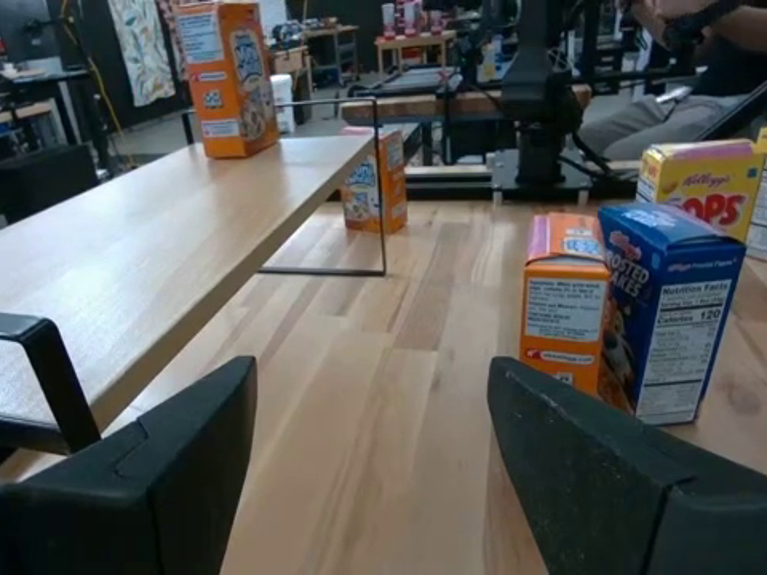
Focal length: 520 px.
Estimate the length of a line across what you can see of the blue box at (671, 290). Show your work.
Physical size ≈ 12.9 cm
Edge pixels: (671, 206), (671, 422)
Size in the image = 422 - 206 = 216 px
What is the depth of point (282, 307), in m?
0.513
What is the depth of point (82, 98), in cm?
365.9
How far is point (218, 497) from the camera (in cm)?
8.1
